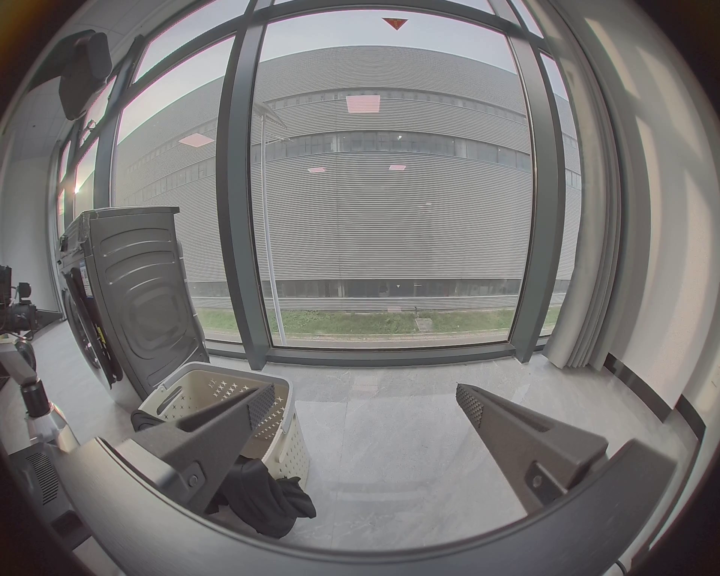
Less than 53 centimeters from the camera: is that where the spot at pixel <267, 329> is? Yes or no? No.
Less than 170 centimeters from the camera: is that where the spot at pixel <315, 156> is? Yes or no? Yes.
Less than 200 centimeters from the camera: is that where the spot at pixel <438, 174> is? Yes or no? Yes.
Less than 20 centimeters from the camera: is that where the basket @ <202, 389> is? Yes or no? No.
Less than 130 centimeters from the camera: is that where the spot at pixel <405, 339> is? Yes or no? Yes.
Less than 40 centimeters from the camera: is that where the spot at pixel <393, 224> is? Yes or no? No.
